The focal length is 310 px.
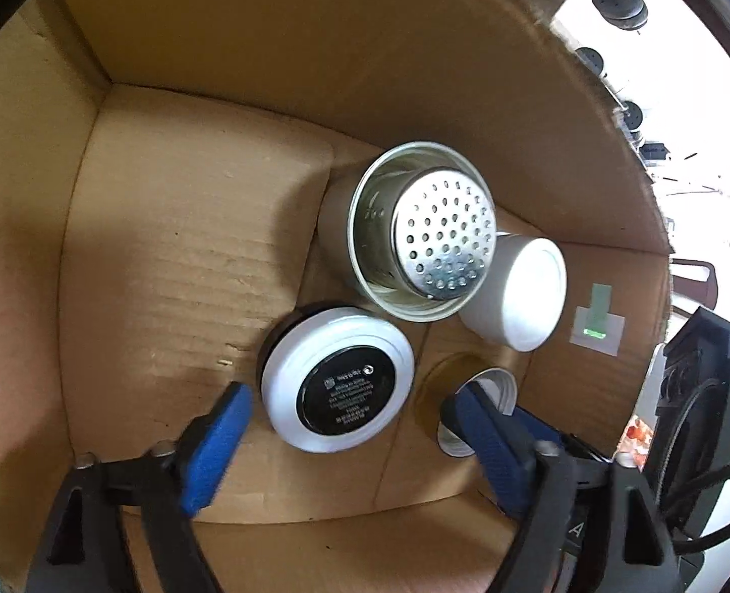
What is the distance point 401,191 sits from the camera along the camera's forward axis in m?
0.097

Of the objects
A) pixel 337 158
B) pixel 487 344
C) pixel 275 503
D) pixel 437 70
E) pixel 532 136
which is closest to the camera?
pixel 437 70

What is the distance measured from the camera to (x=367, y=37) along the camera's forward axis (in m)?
0.068

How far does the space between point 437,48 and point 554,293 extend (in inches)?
5.83

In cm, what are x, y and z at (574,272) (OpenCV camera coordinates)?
(17.3, -2.0, 21.1)

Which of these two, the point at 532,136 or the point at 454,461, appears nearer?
the point at 532,136

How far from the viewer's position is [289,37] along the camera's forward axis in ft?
0.230

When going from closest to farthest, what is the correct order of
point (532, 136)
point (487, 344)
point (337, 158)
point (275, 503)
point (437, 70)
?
1. point (437, 70)
2. point (532, 136)
3. point (337, 158)
4. point (275, 503)
5. point (487, 344)

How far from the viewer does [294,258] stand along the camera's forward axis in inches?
5.26

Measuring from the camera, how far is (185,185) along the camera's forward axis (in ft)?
0.352

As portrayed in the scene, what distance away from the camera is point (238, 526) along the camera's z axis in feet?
0.461

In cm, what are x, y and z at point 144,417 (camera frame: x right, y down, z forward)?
(-10.7, 5.9, 11.4)

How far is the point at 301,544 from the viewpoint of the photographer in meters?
0.142

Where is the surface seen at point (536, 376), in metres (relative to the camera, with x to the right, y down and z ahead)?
(0.146, 0.067, 0.228)

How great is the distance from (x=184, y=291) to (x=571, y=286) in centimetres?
26.5

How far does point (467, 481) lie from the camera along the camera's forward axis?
22.8 cm

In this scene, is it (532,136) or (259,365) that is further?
(259,365)

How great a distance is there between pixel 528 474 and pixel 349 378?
83 millimetres

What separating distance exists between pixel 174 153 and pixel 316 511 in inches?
8.57

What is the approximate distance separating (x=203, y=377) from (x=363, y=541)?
14.8 cm

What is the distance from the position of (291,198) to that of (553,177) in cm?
12.9

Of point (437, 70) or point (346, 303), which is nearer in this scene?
point (437, 70)

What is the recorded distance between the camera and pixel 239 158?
0.375 ft
